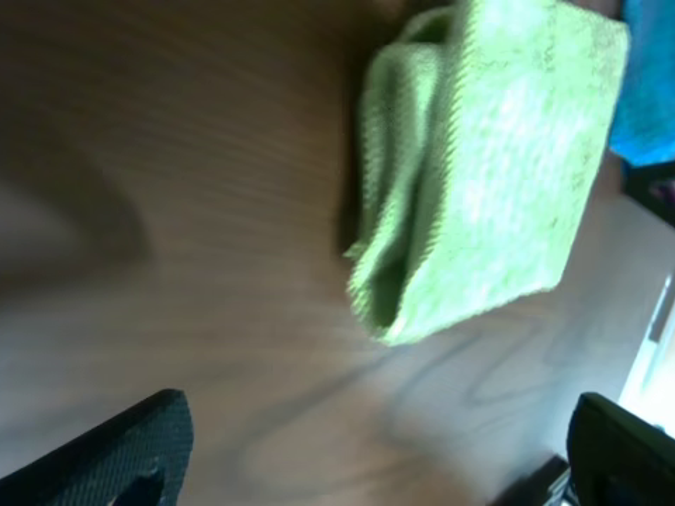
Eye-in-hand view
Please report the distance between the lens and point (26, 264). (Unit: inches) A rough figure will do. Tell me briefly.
The distance between the lens and point (26, 264) is 4 in.
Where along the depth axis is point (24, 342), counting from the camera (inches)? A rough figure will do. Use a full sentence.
As far as I can tell, point (24, 342) is 4 in from the camera.
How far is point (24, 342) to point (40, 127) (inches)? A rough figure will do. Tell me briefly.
As the crow flies, point (24, 342) to point (40, 127) is 2 in.
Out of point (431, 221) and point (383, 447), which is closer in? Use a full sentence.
The nearer to the camera, of point (431, 221) and point (383, 447), is point (431, 221).
